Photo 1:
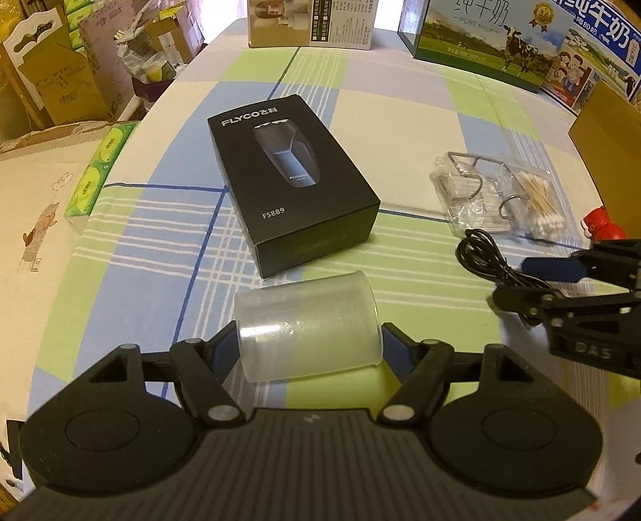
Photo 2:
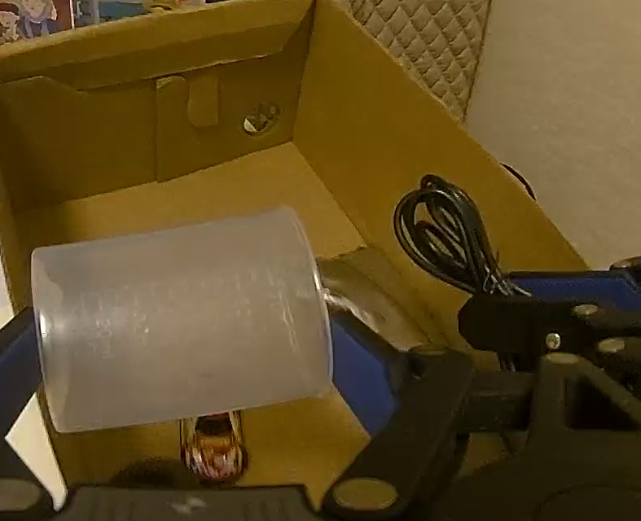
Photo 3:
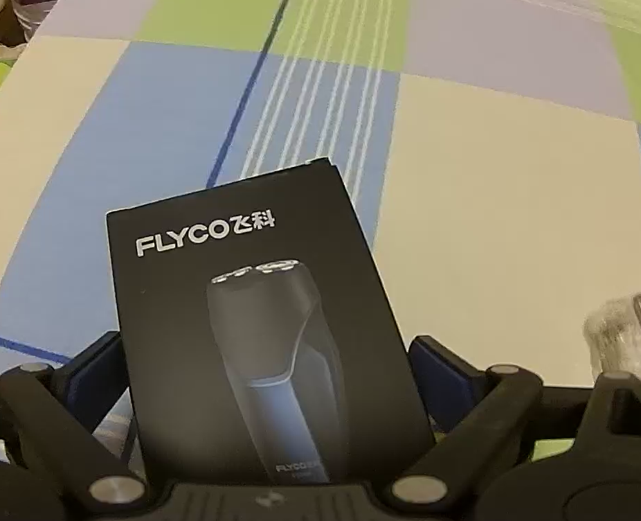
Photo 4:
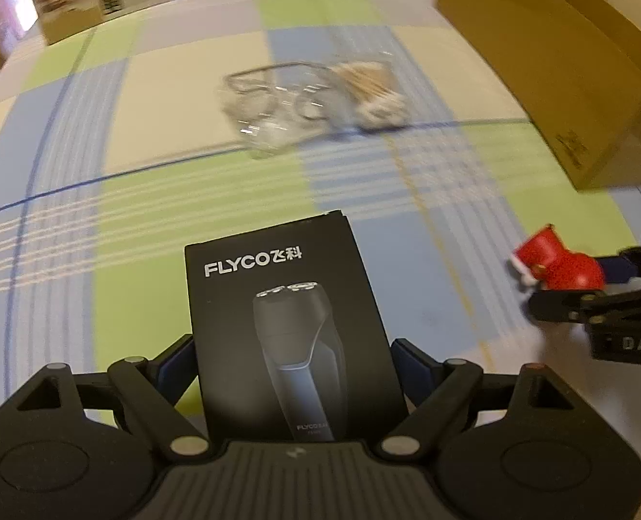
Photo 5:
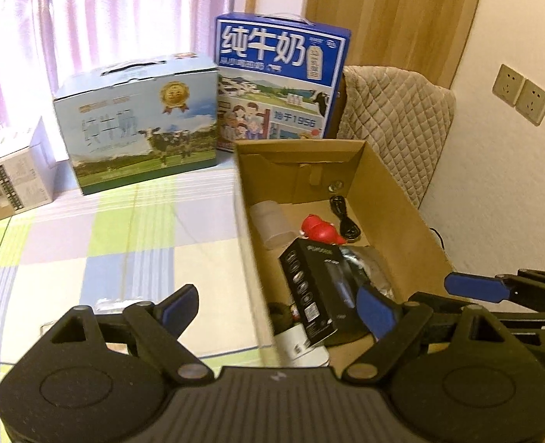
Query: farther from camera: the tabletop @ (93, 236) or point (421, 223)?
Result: The tabletop @ (93, 236) lies farther out.
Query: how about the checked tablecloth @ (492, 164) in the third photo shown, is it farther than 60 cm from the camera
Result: No.
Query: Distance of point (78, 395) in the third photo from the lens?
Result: Point (78, 395) in the third photo sits about 10.3 cm away.
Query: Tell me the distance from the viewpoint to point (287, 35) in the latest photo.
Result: 38.8 cm from the camera.
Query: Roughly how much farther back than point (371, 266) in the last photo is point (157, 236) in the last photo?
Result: Point (157, 236) in the last photo sits 6.7 cm further back.
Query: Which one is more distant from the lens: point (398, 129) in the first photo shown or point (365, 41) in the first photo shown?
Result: Point (365, 41) in the first photo shown is the farther one.
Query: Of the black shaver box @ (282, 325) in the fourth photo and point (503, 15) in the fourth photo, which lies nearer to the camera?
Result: The black shaver box @ (282, 325) in the fourth photo is closer to the camera.
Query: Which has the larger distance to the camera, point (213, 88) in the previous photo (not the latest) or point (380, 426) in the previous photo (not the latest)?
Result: Point (213, 88) in the previous photo (not the latest) is farther.
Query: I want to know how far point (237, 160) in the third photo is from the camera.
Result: It's about 22.1 cm away.
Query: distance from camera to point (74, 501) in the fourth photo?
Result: 3.7 cm or so.
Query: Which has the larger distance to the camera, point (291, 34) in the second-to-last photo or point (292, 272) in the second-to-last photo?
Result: Point (291, 34) in the second-to-last photo, by depth.
